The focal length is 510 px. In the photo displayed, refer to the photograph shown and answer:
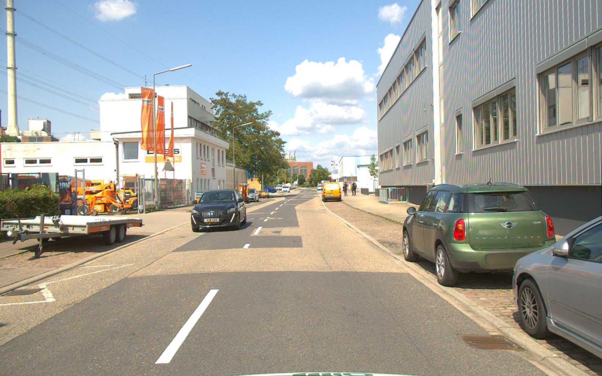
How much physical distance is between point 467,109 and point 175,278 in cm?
1547

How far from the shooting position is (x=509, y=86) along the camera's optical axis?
51.8ft

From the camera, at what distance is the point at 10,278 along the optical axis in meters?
9.06

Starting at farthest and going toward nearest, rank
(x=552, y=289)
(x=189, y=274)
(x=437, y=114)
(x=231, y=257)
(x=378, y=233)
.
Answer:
(x=437, y=114) → (x=378, y=233) → (x=231, y=257) → (x=189, y=274) → (x=552, y=289)

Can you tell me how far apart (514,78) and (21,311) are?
1413cm

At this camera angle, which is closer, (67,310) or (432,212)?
(67,310)

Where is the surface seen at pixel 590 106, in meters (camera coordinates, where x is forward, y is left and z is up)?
(11.18, -6.28, 1.65)

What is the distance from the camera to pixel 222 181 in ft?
180

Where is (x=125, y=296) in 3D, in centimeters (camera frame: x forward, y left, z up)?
(718, 256, -151)

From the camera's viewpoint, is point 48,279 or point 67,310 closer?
point 67,310

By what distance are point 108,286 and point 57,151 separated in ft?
128

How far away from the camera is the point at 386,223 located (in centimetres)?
2098

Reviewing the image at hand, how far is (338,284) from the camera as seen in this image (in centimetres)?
790

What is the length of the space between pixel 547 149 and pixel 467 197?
6.61m

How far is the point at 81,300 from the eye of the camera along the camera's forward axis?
714 cm

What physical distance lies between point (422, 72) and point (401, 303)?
77.2 ft

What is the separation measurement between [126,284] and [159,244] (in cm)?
630

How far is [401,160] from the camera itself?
3647 centimetres

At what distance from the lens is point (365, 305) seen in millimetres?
6519

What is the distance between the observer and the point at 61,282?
8.81 metres

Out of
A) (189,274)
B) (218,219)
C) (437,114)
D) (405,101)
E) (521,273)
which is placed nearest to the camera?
(521,273)

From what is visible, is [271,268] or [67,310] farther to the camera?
[271,268]

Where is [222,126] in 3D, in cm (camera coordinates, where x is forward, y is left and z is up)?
(7430, 1232, 815)
